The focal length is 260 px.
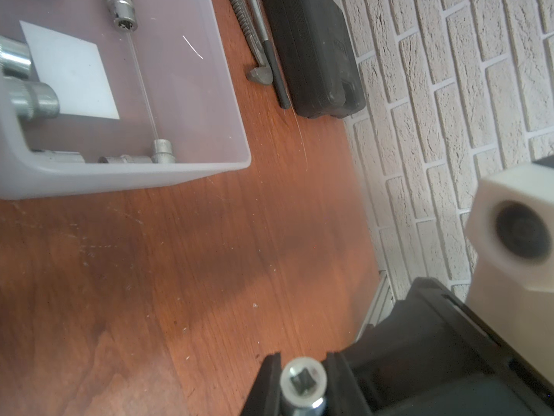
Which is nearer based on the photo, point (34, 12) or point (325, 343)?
point (34, 12)

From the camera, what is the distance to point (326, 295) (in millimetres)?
371

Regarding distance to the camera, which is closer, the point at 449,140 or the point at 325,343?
the point at 325,343

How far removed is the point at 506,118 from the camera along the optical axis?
1.601 ft

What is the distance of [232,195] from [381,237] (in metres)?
0.534

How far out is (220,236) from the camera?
23.4 cm

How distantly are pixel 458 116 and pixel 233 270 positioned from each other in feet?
1.908

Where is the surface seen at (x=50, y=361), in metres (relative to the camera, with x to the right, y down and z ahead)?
(-0.110, 0.071, 0.139)

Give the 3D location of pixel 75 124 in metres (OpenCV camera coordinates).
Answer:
(-0.114, -0.045, 0.164)

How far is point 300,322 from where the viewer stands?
303mm

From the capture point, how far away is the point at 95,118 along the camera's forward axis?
17.3 centimetres

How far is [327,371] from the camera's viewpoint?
70mm

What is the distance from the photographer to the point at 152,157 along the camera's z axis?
0.195 metres

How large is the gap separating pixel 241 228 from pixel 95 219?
0.117m

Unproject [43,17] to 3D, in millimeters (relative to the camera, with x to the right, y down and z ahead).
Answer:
(-129, -99, 162)

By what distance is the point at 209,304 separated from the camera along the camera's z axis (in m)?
0.212

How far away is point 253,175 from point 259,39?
0.572ft

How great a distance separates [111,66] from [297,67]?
0.258 m

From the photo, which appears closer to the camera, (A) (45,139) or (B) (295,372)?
(B) (295,372)

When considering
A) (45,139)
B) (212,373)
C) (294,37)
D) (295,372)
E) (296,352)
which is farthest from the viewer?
(294,37)

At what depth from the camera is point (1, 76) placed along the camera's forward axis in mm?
87

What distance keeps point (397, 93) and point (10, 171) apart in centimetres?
66.6

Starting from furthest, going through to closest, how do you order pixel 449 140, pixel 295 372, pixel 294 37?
pixel 449 140 → pixel 294 37 → pixel 295 372
